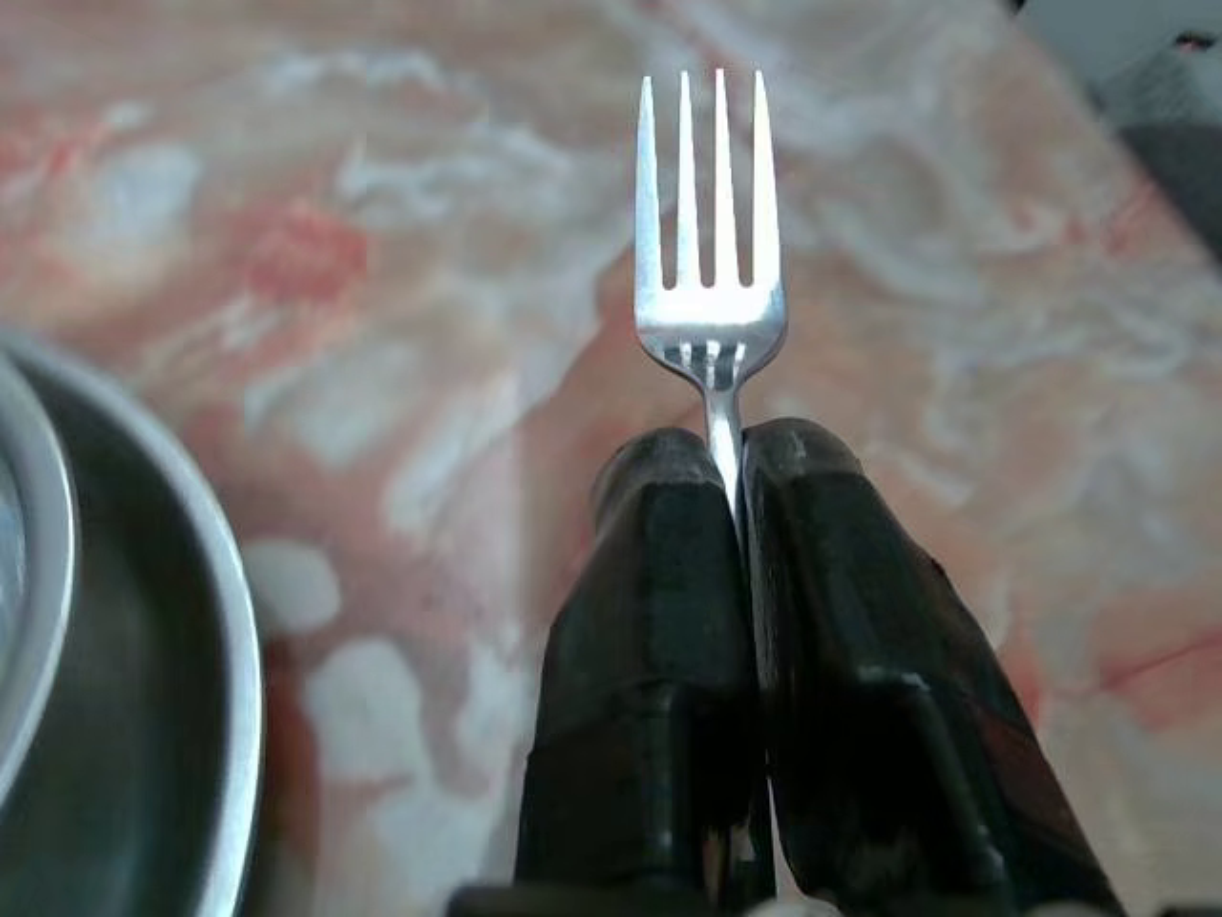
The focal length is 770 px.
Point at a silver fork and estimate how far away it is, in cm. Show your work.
Position in the image: (718, 333)
Opposite edges: (634, 307), (781, 295)
Size in pixels = √((781 - 634)² + (307 - 295)²) = 147 px
Real size ≈ 2.3 cm
Distance = focal length · real size / size in pixels = 770 · 2.3 / 147 = 12.0 cm
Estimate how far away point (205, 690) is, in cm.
12.4
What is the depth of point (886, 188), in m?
0.289
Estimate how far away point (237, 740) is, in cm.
11.7
